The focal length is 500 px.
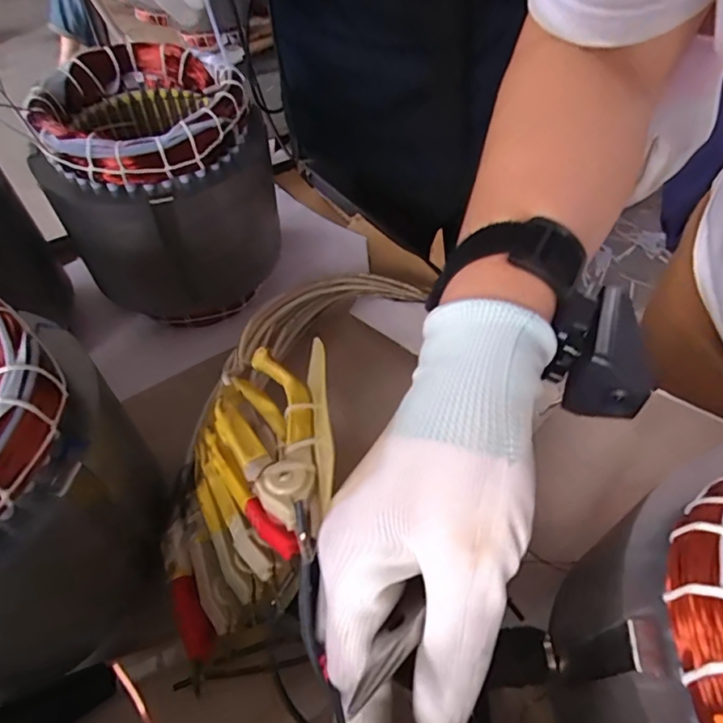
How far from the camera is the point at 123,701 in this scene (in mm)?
248

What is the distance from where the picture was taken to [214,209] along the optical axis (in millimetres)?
329

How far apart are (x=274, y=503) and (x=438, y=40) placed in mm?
439

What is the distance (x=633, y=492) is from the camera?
31.0 centimetres

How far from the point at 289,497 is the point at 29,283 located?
0.286 meters

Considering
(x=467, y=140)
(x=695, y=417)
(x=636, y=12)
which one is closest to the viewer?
(x=636, y=12)

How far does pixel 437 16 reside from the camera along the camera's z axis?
16.93 inches

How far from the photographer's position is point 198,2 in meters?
0.340

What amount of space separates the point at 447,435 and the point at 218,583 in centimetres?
15.0

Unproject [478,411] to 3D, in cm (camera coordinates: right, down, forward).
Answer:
(4.0, 1.7, 17.1)

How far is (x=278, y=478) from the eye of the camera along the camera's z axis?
0.193 m

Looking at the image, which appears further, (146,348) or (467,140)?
(467,140)

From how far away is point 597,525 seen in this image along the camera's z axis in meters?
0.306

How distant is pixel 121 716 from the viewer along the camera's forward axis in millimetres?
245

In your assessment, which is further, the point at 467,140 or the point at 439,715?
the point at 467,140

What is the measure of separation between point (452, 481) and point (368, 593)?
0.046 metres

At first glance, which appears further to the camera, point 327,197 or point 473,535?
point 327,197

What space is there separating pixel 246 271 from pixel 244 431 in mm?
209

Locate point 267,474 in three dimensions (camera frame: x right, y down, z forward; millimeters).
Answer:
(-37, 44, 195)

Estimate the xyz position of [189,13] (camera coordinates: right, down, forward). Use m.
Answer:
(-0.117, -0.238, 0.344)

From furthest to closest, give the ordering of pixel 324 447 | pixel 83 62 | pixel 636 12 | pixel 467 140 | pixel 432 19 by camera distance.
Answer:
pixel 467 140 > pixel 432 19 > pixel 83 62 > pixel 636 12 > pixel 324 447

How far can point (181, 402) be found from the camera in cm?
37.9

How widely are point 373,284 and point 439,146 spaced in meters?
0.212
